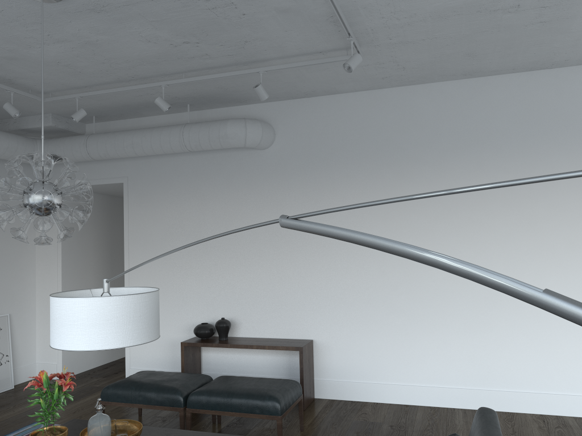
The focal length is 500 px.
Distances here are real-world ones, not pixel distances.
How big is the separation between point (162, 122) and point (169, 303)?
2.15m

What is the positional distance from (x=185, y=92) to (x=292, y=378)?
10.6 ft

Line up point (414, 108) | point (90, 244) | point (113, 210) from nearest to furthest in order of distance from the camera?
point (414, 108)
point (90, 244)
point (113, 210)

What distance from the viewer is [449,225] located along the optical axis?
4985 mm

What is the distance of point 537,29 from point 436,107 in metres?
1.33

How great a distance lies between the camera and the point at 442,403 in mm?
4929

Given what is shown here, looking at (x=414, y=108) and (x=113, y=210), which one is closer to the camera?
(x=414, y=108)

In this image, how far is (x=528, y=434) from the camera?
4196 mm

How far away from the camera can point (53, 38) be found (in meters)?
3.76

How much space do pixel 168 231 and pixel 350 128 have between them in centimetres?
244

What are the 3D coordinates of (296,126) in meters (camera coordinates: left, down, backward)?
(-0.06, -1.00, -5.52)

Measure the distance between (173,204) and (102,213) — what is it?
1.82 metres

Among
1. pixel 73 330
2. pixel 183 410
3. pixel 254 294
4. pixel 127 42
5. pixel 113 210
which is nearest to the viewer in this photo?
pixel 73 330

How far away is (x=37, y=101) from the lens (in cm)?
535

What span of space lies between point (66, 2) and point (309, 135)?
2820 millimetres

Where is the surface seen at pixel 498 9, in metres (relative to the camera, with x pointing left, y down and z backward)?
(-1.44, -1.44, -3.49)

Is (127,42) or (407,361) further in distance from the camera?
(407,361)

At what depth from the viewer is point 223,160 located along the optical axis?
5775 millimetres

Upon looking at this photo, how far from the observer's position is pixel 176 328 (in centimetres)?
588

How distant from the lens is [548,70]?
476 centimetres

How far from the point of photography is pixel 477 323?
487cm

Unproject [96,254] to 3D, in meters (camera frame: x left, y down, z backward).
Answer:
(2.73, 0.51, -7.07)

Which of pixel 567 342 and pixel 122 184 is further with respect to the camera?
pixel 122 184
